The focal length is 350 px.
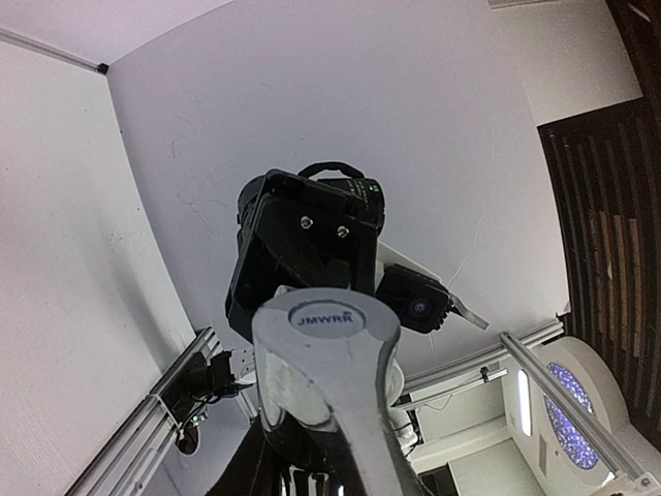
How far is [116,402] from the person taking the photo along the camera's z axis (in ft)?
1.546

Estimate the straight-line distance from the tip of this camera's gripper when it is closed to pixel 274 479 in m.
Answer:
0.037

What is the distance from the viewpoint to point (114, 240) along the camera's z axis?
0.621 meters

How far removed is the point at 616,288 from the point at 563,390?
6.611ft

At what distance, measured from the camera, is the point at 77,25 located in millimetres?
516

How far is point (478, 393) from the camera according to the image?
191.30 inches

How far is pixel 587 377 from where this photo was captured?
2.035 m

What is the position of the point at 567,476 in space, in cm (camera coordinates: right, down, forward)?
(289.9, 277.0, 278.5)

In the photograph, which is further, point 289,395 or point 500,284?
point 500,284

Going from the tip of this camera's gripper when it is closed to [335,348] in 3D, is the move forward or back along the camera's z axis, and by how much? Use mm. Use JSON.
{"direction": "back", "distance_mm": 31}

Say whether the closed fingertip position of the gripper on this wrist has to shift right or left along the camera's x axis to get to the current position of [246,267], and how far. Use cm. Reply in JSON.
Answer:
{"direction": "left", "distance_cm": 4.2}

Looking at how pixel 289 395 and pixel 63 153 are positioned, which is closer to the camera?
pixel 289 395

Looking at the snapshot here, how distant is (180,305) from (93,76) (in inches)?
23.70

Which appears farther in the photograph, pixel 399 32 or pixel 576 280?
pixel 576 280

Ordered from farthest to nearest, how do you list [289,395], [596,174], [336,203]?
[596,174]
[336,203]
[289,395]

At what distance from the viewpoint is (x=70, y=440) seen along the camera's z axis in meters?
0.349

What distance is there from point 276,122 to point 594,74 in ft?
4.837

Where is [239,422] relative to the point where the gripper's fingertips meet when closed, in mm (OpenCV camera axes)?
(-220, 427, 741)

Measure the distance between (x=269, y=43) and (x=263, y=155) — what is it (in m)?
0.268

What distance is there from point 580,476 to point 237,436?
3484 millimetres

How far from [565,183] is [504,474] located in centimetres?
458.8

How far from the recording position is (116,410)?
18.26 inches

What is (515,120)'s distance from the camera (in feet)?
2.335

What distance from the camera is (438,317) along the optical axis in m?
0.228

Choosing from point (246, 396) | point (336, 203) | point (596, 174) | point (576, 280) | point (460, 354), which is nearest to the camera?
point (336, 203)

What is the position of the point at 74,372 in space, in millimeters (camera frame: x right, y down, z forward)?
(-371, 196, 413)

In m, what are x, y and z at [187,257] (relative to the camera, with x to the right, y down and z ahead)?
(-0.330, 0.039, 0.822)
